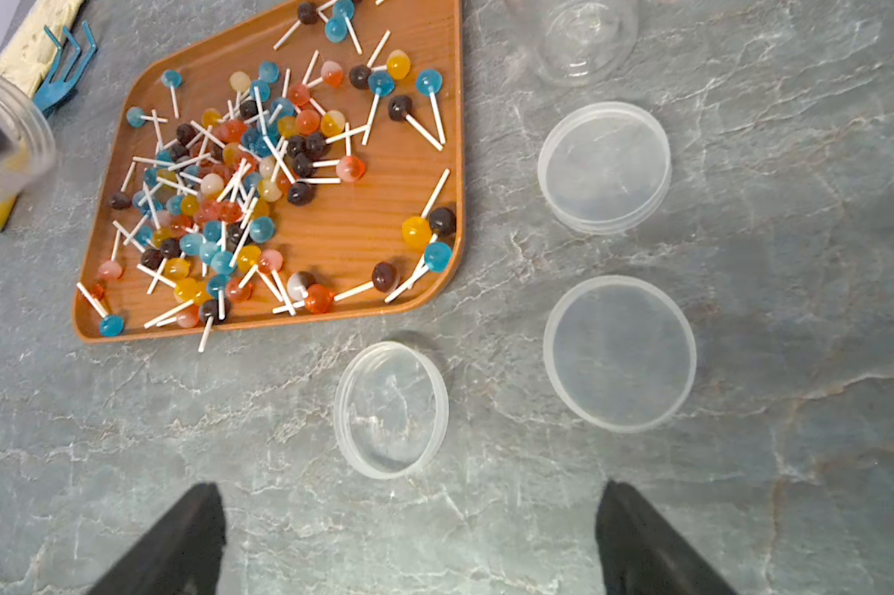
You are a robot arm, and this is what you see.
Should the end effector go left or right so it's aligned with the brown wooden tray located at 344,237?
left
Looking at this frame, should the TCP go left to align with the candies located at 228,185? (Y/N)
Y
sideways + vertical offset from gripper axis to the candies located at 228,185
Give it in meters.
0.119m to the left and 0.034m down
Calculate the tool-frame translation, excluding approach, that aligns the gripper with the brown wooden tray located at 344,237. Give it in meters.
0.037m to the left and 0.042m down
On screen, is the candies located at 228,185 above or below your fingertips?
above
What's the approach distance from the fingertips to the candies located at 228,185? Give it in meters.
0.245m
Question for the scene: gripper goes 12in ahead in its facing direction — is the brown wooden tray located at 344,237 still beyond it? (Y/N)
N
